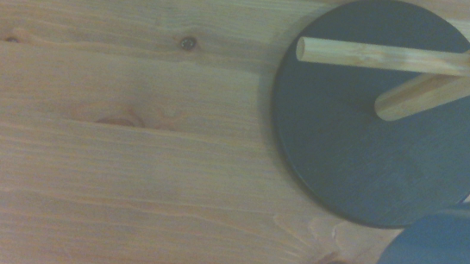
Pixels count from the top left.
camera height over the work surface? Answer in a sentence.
The camera is 13.6 inches above the work surface.
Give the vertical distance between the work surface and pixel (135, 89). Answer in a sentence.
Measured up from the work surface, pixel (135, 89) is at 0.0 inches.
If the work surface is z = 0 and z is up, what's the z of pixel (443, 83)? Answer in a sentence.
Relative to the work surface, the height of pixel (443, 83) is 4.5 inches.
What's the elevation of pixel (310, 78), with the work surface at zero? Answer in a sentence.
Measured up from the work surface, pixel (310, 78) is at 0.6 inches.
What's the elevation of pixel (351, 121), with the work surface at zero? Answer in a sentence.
Relative to the work surface, the height of pixel (351, 121) is 0.6 inches.
